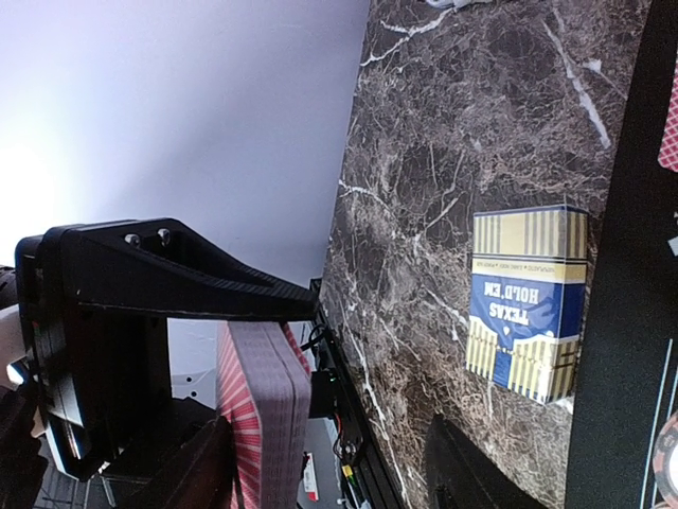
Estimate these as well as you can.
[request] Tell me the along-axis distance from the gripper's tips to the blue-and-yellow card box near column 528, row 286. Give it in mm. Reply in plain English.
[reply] Approx. 70 millimetres.
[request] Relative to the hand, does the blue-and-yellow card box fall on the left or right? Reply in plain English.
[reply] I'd say right.
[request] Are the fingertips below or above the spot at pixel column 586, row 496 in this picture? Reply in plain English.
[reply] The fingertips appear above the spot at pixel column 586, row 496 in the picture.
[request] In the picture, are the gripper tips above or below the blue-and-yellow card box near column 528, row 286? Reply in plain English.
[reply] In the picture, the gripper tips are below the blue-and-yellow card box near column 528, row 286.
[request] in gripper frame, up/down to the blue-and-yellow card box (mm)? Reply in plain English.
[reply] Nudge it 8 millimetres up.
